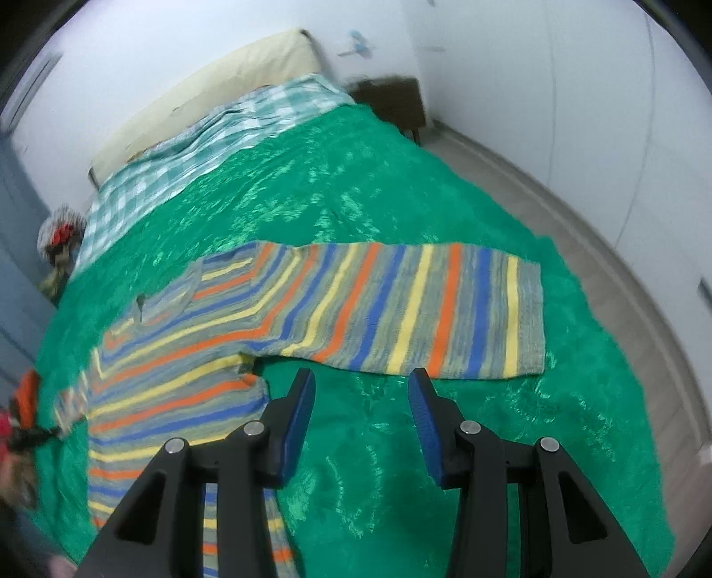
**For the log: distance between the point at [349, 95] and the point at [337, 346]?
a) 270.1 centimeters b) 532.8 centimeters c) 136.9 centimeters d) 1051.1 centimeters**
c)

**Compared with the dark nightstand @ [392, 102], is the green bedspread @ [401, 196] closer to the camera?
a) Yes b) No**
a)

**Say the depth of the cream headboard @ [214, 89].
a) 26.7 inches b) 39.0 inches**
b)

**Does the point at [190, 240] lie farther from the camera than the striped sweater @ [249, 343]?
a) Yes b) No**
a)

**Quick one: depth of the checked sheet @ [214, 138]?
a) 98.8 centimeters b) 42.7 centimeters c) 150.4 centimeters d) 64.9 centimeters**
a)

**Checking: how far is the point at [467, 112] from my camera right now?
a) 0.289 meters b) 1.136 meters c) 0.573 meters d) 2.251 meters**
b)

